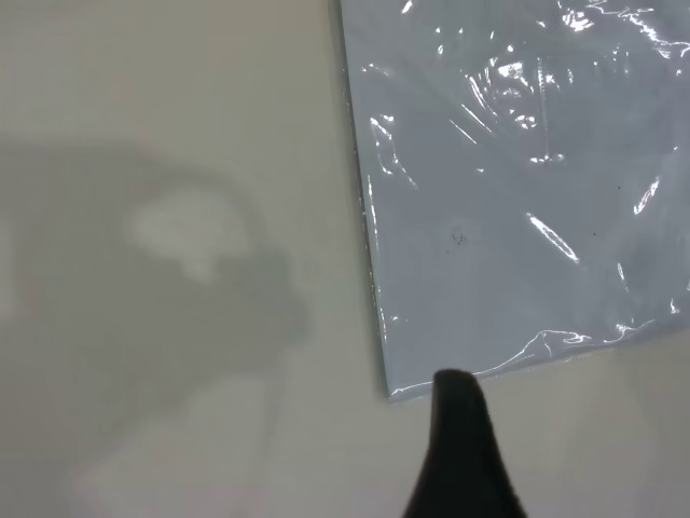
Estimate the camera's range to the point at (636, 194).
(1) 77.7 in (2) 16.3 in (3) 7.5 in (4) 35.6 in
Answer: 2
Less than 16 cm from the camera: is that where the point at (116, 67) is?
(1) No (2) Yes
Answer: 1
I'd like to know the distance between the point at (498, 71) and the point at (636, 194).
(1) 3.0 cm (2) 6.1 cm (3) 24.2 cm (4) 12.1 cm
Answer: 4
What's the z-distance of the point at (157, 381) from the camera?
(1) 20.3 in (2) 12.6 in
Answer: 2
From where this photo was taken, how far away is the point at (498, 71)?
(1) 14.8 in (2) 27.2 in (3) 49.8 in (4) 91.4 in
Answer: 1
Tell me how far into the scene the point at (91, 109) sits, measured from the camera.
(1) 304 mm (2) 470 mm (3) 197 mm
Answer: 1
